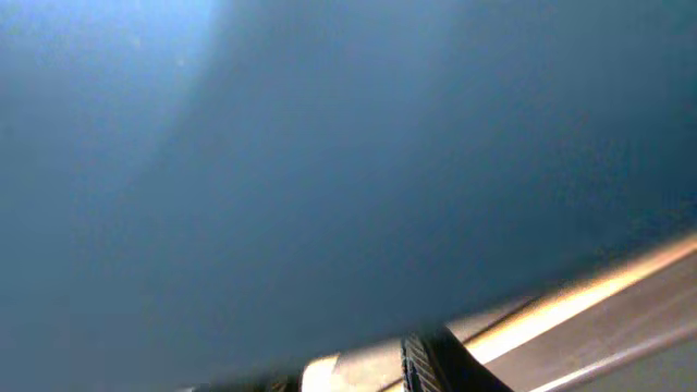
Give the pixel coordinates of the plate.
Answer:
[327,163]

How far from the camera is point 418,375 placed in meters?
0.07

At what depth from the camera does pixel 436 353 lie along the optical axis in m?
0.07
